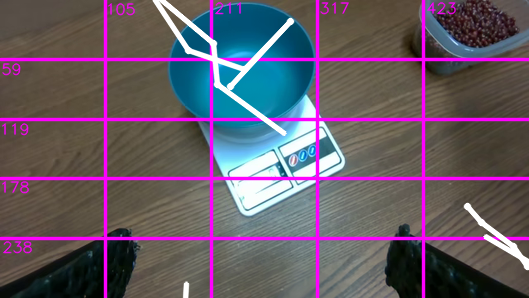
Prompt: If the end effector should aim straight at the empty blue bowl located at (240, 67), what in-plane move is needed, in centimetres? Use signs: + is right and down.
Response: (-3.4, -1.1)

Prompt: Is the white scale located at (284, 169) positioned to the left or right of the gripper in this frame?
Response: right

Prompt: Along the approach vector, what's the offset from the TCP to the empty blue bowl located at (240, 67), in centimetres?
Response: 31.0

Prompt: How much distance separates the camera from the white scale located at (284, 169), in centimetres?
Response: 34.7

